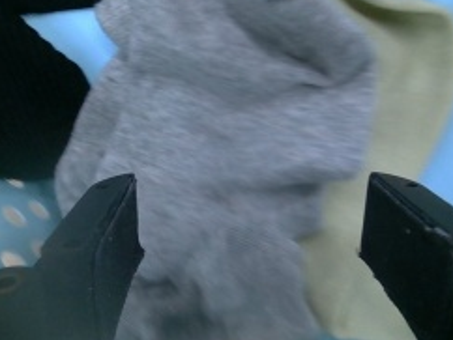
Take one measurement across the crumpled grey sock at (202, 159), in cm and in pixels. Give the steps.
Real span: about 9.3 cm
Opposite edges: (76, 129), (321, 188)
Span in the image = sqrt((321 - 76)^2 + (188 - 129)^2) = 252 px
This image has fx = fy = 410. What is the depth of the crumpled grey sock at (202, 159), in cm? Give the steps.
Distance from the camera = focal length * real span / span in the image = 410 * 9.3 / 252 = 15.1 cm
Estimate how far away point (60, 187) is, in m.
0.150
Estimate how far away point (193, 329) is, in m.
0.137
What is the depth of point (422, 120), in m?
0.147
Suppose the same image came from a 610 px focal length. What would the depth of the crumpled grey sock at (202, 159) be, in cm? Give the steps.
Distance from the camera = focal length * real span / span in the image = 610 * 9.3 / 252 = 22.5 cm
